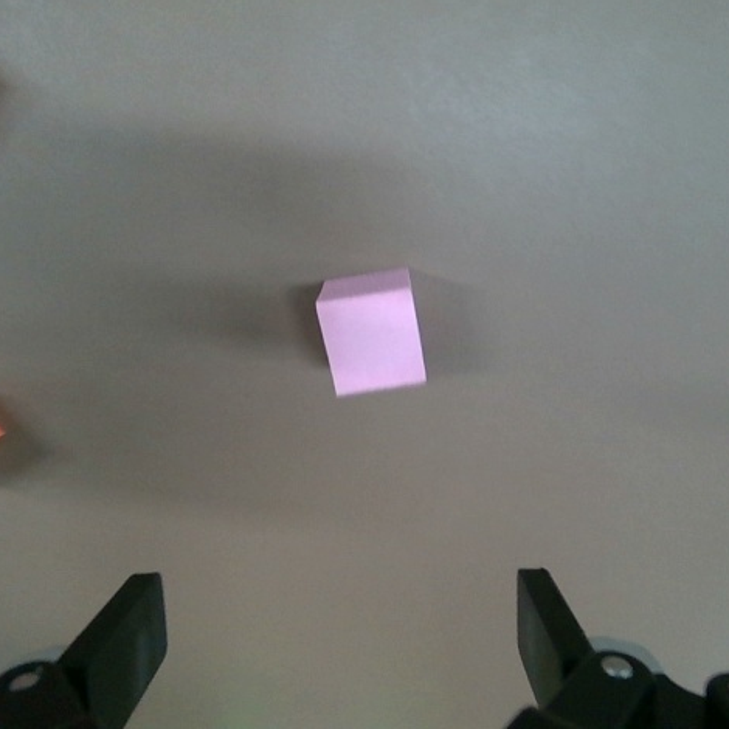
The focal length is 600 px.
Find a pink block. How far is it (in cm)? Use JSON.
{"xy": [366, 310], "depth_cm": 37.0}
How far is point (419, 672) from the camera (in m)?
0.55
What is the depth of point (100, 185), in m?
0.40
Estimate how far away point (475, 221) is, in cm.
40.4
